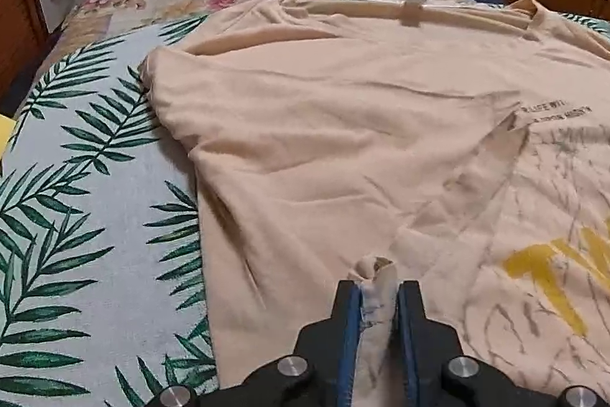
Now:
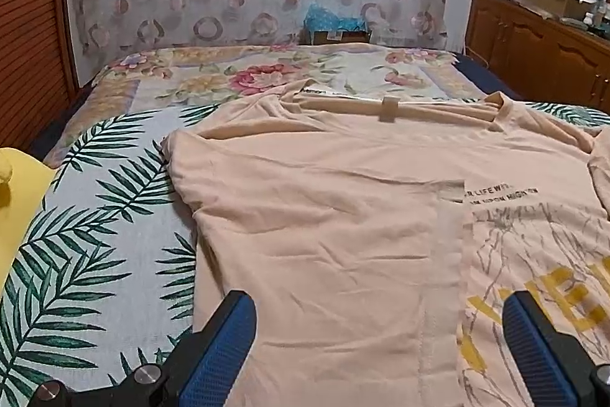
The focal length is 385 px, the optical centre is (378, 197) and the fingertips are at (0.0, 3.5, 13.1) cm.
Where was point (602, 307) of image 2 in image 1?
out of view
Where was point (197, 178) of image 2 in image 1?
[189, 104]
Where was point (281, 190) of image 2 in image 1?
[302, 111]
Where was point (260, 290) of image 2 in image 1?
[294, 251]
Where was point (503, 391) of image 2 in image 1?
[608, 360]
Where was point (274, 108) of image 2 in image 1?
[275, 13]
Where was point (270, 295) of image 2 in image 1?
[308, 255]
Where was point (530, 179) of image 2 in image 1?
[579, 96]
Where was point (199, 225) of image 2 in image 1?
[199, 168]
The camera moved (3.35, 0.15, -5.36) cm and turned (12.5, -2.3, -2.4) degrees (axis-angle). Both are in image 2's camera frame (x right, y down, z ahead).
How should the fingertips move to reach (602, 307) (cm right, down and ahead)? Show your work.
Match in image 1: out of view, so can't triangulate
Estimated depth ~ 19.3 cm
Right of the camera ~ 13.3 cm
Down from the camera ~ 6.5 cm
From the fingertips = (right, down, depth) - fingertips = (13.3, 6.5, 19.3) - (0.0, 3.5, 13.1) = (13.3, 3.0, 6.2) cm
Between the fingers? no
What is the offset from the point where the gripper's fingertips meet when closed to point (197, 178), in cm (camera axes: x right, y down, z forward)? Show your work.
Match in image 1: (189, 104)
Lens distortion: noticeable, but triangulation still works here
With the camera's turn undone = (189, 104) rotated by (-12.5, 2.3, 2.4) degrees = (215, 184)
Shift in x = 215 - 197 = 18 px
Pixels from centre = 215 - 378 = -163 px
Depth = (focal length * move right - pixels from centre * move ahead) / shift = (385 * 3.35 - (-163) * (-5.36)) / 18 = (1289.75 - 873.68) / 18 = 416.07 / 18 = 23.1 cm
Right of the camera ~ -11.8 cm
Down from the camera ~ -1.3 cm
From the fingertips = (right, down, depth) - fingertips = (-11.8, -1.3, 23.1) - (0.0, 3.5, 13.1) = (-11.8, -4.8, 10.0) cm
Between the fingers? no
